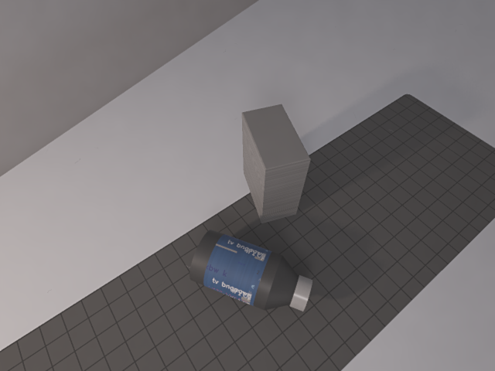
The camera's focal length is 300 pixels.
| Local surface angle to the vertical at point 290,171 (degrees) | 0 |
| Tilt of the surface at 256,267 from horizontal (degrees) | 1 |
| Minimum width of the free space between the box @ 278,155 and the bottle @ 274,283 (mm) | 40 |
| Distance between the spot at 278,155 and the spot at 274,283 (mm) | 115 |
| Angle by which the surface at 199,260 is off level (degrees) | 29 |
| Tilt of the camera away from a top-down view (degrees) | 34 |
